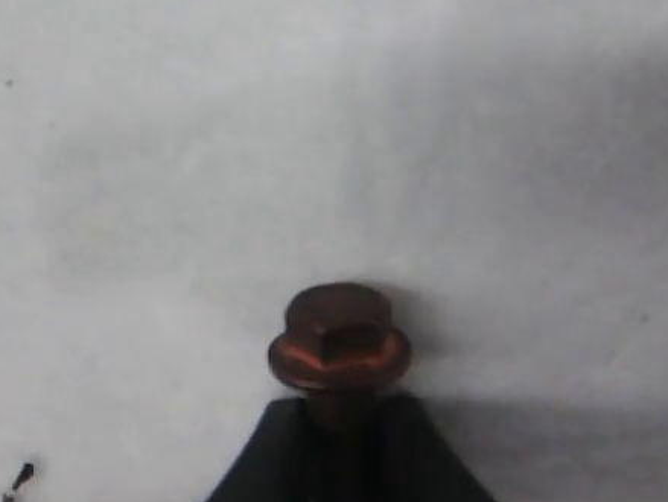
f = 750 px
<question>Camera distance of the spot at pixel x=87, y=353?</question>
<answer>about 12.7 cm</answer>
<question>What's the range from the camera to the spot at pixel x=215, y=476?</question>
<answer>about 12.9 cm</answer>
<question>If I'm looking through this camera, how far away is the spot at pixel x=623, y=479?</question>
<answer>about 11.7 cm</answer>
